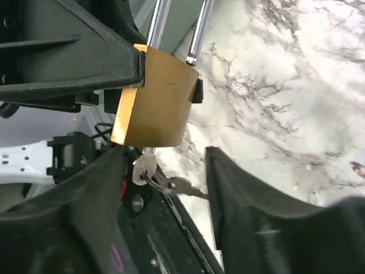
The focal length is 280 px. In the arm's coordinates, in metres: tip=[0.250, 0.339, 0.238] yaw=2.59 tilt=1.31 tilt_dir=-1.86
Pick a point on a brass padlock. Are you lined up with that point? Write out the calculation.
Brass padlock: at (157, 104)
Where the gripper would land if lowered vertically: (314, 181)
Offset right in the image ≈ 0.018 m, after correcting for the viewing angle (in raw pixels, the point is left of the landing spot)
Offset up in the image ≈ 0.016 m
Image right, in the arm's axes = (cos(yaw), sin(yaw)) = (cos(2.59), sin(2.59)) = (-0.852, 0.524)
Image up, in the arm's axes = (-sin(yaw), cos(yaw)) = (-0.524, -0.852)
Move = offset right * image right + offset up * image up = 0.018 * (-0.852, 0.524) + 0.016 * (-0.524, -0.852) = (-0.024, -0.004) m
Goal = tip + move = (0.250, 0.339) + (-0.024, -0.004) = (0.226, 0.335) m
Length of the move = sqrt((-0.024)^2 + (-0.004)^2) = 0.024 m
Lined up (within 0.02 m)? 0.024 >= 0.02, so no
